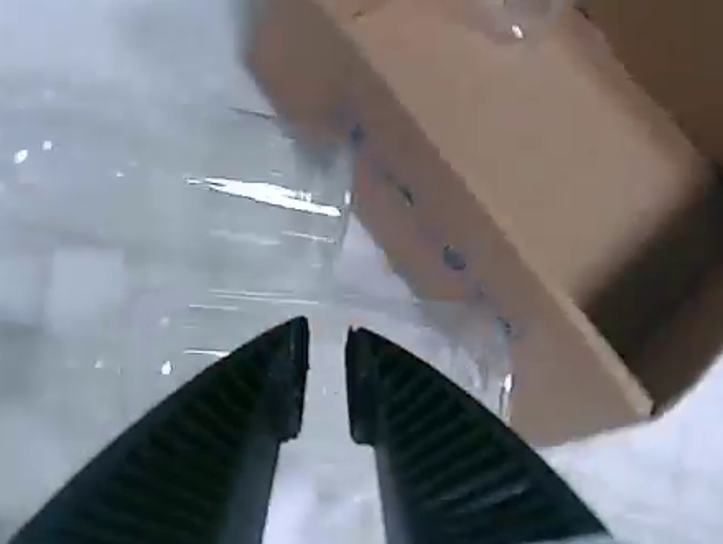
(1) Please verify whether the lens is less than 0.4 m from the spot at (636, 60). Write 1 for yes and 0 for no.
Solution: 1
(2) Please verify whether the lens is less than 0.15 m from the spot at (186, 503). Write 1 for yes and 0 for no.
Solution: 1
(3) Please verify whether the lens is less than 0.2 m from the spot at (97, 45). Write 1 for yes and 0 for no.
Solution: 0
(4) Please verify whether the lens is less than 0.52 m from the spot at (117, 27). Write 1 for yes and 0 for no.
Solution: 1
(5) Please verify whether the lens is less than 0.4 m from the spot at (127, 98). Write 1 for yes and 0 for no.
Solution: 1
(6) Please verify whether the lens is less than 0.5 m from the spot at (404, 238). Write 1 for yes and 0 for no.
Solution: 1
